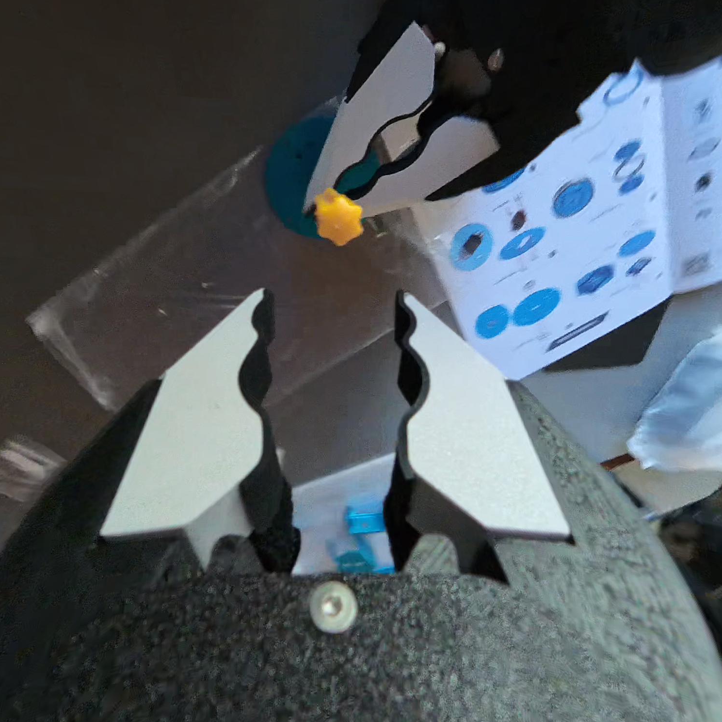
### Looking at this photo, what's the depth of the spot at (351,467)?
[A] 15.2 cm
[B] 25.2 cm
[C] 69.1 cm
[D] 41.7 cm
[D]

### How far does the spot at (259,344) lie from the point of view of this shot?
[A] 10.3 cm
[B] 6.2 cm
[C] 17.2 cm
[A]

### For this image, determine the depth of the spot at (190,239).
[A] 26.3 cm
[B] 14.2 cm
[A]

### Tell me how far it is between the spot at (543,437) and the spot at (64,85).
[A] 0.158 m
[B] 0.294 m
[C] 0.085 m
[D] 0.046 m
[B]

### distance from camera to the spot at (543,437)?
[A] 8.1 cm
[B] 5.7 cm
[A]

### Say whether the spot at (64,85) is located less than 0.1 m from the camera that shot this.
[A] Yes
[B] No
[B]

